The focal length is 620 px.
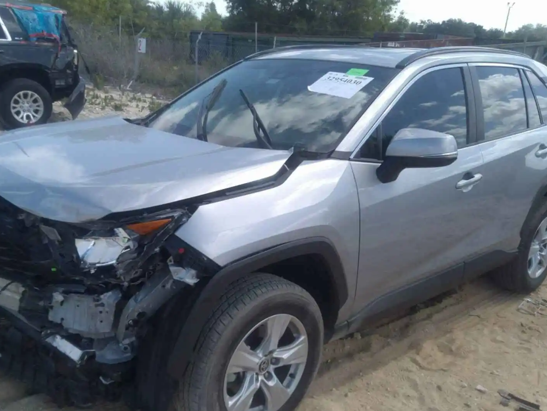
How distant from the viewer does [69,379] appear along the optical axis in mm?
2600

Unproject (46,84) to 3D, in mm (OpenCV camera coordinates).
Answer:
(-3589, -1905, 9722)

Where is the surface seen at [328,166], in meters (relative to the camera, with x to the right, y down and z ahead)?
(0.27, -0.19, 3.05)

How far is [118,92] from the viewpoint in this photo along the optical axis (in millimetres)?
15383

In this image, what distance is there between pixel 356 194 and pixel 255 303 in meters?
0.80

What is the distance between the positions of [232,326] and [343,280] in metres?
0.74

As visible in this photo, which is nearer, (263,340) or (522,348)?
(263,340)

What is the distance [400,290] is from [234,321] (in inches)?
52.2

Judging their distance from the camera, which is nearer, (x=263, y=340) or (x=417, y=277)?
(x=263, y=340)

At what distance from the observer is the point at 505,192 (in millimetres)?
4123

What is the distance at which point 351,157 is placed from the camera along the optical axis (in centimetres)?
315

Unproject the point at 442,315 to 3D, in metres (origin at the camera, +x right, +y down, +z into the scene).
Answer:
(1.25, 0.82, 4.59)

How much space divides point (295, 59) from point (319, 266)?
152cm

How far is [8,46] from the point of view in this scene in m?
9.21

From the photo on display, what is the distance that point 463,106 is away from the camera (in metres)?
3.90

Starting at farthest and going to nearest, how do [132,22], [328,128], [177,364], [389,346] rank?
[132,22] > [389,346] > [328,128] > [177,364]

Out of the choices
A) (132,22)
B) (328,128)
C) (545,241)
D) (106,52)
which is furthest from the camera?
(132,22)

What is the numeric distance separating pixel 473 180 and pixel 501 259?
0.94 meters

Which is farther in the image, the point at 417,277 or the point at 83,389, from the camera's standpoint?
the point at 417,277

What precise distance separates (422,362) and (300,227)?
162cm

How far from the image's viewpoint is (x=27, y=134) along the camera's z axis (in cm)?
347

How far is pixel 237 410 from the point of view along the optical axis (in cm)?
279

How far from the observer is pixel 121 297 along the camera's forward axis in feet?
8.19
